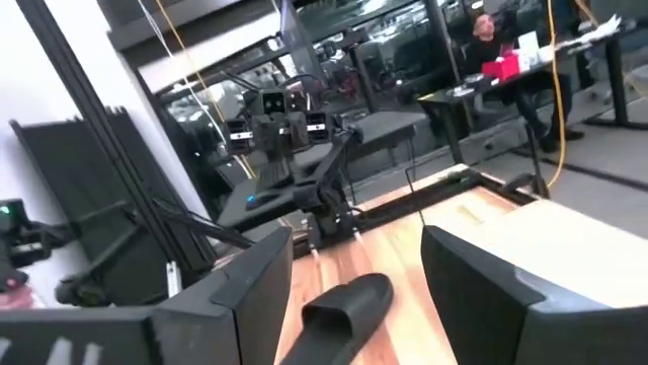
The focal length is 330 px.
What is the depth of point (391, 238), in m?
0.699
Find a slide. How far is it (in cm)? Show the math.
Position in the image: (344, 302)
Edges: (310, 301), (364, 344)
Size in pixels = √((364 - 310)² + (344 - 301)²) = 69 px
Physical size ≈ 9.5 cm
Distance = focal length × physical size / size in pixels = 330 × 9.5 / 69 = 45.4 cm
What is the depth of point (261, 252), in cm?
8.3
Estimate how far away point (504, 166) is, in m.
2.921
